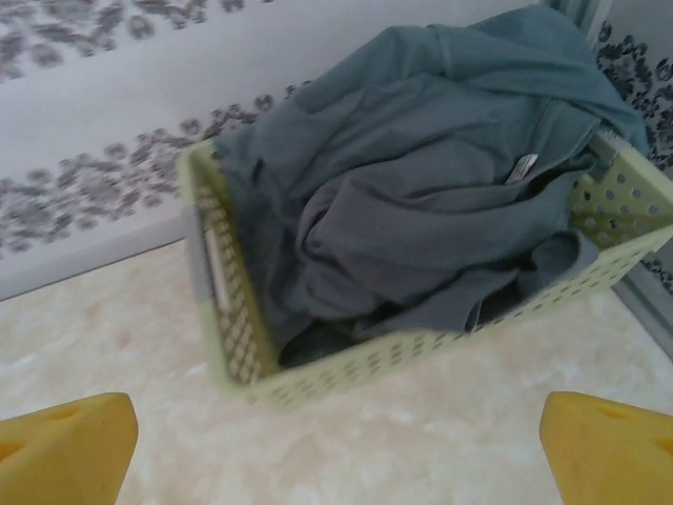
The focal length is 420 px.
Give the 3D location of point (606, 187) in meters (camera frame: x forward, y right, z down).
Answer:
(0.285, 0.187, -0.048)

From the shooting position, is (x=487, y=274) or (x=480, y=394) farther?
(x=480, y=394)

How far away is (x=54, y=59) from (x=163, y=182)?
115 mm

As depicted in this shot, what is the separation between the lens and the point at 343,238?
22.1 centimetres

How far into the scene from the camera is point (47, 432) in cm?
7.1

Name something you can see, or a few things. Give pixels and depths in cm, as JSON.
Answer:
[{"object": "inside-out t-shirt", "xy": [421, 201], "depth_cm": 23.4}, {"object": "pale green perforated basket", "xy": [237, 337], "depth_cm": 25.8}, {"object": "small white label", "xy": [523, 165], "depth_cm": 27.7}]

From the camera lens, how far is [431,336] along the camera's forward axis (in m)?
0.25

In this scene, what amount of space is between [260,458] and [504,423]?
160mm

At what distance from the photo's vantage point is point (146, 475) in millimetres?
275

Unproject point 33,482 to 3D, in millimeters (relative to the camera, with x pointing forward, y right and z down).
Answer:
(64, -47, 35)

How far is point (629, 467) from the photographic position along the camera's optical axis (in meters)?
0.07

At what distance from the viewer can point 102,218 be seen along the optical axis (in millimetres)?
356

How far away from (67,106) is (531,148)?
31.8 centimetres

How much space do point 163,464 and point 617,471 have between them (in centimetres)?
28.4

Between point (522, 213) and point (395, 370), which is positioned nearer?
point (522, 213)

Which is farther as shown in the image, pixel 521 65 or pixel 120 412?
pixel 521 65

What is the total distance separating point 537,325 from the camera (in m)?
0.30

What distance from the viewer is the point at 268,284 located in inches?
12.61
